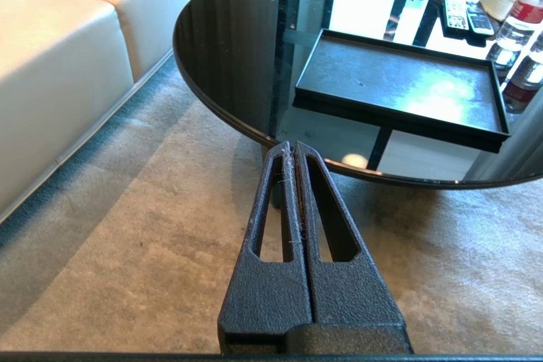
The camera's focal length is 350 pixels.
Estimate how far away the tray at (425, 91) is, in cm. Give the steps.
True span: about 36.2 cm
Edge pixels: (305, 64), (504, 109)
Apparent span = sqrt((504 - 305)^2 + (109 - 64)^2) = 204 px
Depth = focal length * true span / apparent span = 350 * 36.2 / 204 = 62.1 cm
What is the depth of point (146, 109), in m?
1.264
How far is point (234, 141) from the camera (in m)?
1.177
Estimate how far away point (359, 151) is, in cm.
54.2
